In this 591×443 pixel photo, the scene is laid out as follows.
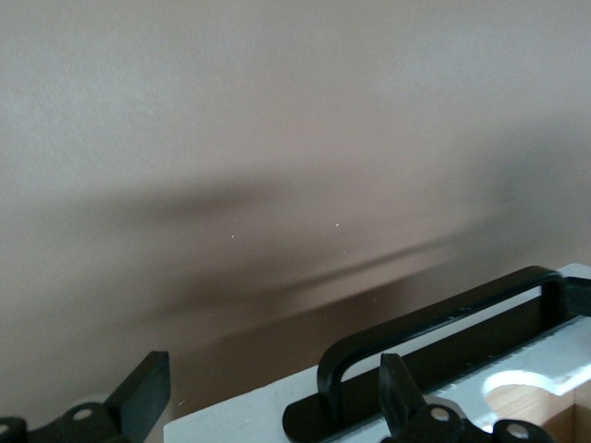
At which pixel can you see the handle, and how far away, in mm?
[433,341], 211 mm

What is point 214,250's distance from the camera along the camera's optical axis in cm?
29.1

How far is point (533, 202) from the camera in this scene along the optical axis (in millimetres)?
433

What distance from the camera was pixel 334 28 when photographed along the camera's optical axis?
0.965 ft

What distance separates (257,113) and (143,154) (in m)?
0.09

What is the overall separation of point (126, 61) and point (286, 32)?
4.77 inches

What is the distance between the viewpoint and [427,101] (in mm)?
344

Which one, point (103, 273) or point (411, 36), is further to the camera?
point (411, 36)

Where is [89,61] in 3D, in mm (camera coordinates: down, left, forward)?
(-108, 138, 233)

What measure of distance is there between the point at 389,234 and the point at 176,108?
0.23 meters

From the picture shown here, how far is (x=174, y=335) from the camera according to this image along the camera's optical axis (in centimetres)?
29.2

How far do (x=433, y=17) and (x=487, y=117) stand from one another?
119 millimetres

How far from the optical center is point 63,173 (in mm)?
240

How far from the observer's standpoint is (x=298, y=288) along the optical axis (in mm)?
329

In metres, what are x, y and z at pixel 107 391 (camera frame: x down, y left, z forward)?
(0.131, 0.150, 0.279)

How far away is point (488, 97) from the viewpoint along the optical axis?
1.224 feet

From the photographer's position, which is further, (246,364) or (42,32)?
(246,364)

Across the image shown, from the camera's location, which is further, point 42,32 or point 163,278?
point 163,278
